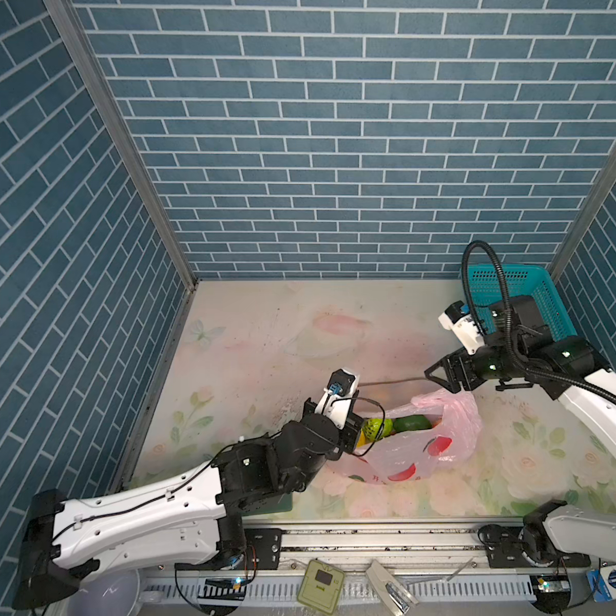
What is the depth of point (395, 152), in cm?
94.4
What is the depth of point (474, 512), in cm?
80.3
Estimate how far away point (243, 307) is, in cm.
117.8
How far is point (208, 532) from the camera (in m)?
0.624
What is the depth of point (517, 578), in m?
0.725
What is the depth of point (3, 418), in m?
0.602
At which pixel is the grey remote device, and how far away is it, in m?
(377, 572), 0.707 m
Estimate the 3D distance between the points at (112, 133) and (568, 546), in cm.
123.4
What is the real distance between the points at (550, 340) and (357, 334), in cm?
61.6
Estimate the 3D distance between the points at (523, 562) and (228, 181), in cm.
110.2
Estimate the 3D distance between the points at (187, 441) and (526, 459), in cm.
79.8
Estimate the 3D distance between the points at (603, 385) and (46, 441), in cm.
91.1
